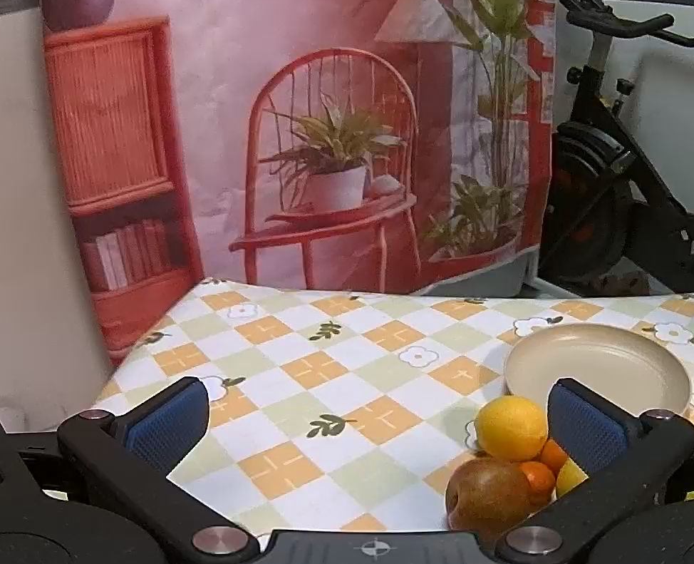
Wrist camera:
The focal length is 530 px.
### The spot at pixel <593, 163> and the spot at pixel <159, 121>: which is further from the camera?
the spot at pixel <593, 163>

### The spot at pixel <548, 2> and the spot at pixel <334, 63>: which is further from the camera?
the spot at pixel <548, 2>

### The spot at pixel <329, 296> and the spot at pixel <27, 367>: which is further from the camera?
the spot at pixel <27, 367>

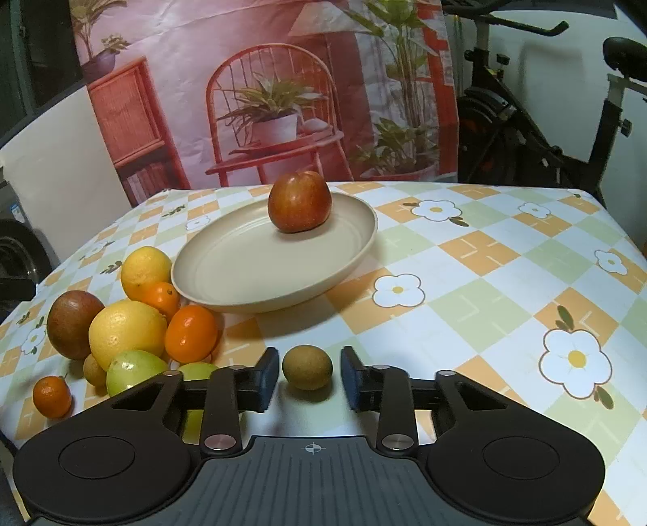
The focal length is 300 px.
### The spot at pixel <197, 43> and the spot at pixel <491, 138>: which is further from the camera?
the spot at pixel <491, 138>

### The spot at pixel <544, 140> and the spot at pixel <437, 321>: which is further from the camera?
the spot at pixel <544, 140>

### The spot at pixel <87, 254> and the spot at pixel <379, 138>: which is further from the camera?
the spot at pixel <379, 138>

